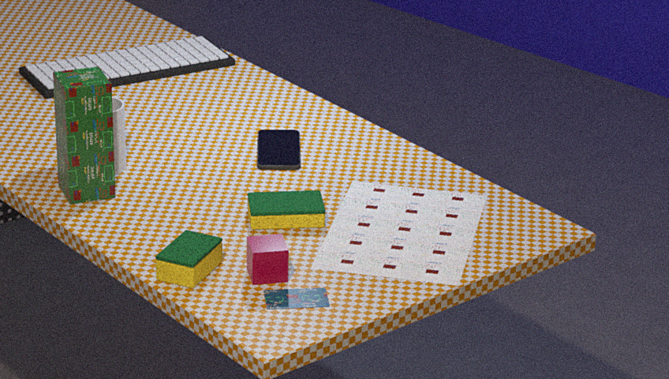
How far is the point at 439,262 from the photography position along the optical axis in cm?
261.1

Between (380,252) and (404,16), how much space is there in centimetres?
298.1

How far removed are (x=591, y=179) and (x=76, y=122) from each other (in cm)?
208.5

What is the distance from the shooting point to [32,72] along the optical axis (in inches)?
125.46

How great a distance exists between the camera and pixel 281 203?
2.710m

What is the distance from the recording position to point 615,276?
4067mm

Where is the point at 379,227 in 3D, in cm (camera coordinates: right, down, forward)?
(6.7, 5.5, 271.0)

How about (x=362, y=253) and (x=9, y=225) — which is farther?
(x=9, y=225)

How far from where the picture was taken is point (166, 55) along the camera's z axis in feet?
10.731

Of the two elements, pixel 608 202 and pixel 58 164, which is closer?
pixel 58 164

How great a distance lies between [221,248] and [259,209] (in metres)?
0.127

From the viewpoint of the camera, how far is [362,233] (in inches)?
105.90

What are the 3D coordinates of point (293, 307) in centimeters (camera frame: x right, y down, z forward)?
(-5.5, 15.9, 248.3)

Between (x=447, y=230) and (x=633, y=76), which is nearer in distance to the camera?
(x=447, y=230)

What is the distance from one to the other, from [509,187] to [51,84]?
1624mm

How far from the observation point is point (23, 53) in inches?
130.45

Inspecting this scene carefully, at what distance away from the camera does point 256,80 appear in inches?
126.78
